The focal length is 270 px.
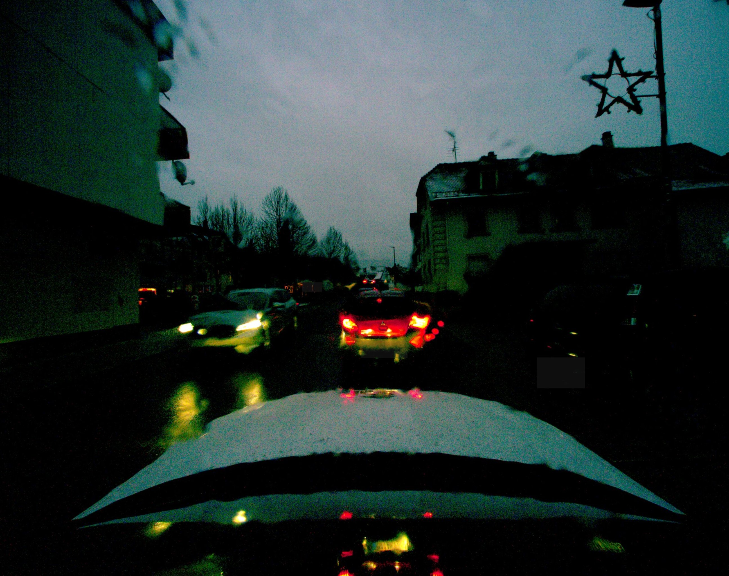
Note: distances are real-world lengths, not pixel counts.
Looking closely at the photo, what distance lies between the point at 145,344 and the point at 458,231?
1551cm

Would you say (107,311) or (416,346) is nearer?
(416,346)

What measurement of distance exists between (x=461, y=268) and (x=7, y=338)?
17.2 metres

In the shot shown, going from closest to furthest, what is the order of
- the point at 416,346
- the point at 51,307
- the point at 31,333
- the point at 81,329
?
the point at 416,346
the point at 31,333
the point at 51,307
the point at 81,329

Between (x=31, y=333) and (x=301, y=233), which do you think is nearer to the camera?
(x=31, y=333)

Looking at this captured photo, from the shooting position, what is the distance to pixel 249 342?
6.37m

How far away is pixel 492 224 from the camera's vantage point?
16.4 meters

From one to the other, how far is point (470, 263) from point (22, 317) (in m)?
17.5

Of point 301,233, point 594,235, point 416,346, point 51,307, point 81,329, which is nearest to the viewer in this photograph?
point 416,346

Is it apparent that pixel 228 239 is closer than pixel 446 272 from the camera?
Yes

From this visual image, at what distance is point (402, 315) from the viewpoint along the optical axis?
502 cm

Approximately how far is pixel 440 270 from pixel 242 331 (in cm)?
1277

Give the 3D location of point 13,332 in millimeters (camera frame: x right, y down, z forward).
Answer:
(-7583, 965, 5800)

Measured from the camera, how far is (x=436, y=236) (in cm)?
1663

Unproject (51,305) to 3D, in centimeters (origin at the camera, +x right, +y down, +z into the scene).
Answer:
(-761, 46, 652)

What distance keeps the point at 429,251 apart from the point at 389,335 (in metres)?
15.3

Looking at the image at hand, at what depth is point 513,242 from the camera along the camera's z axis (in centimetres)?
1627

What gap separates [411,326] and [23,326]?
8.41m

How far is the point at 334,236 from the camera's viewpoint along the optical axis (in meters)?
47.2

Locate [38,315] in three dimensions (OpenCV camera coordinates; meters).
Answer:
(-7.58, 0.66, 6.24)

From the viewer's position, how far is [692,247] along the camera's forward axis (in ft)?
46.5

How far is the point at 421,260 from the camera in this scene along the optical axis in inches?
1043

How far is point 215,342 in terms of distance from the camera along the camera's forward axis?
627 cm
